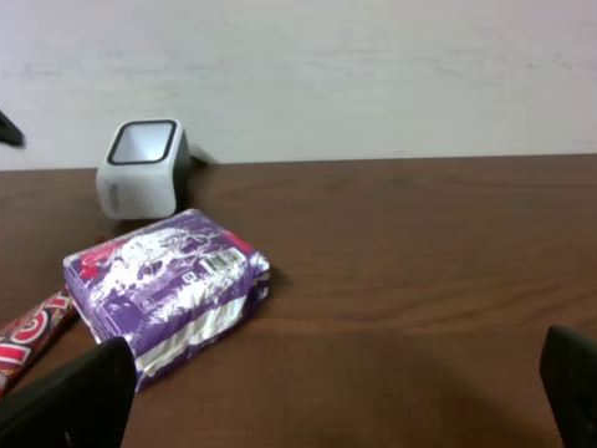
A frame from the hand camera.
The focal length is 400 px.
the surface at (129, 82) camera range (cm) = 57.1
depth order the surface at (287, 183) vs the surface at (44, 387) - farther = surface at (287, 183)
sensor-to-surface at (476, 207) distance (cm) = 46.2
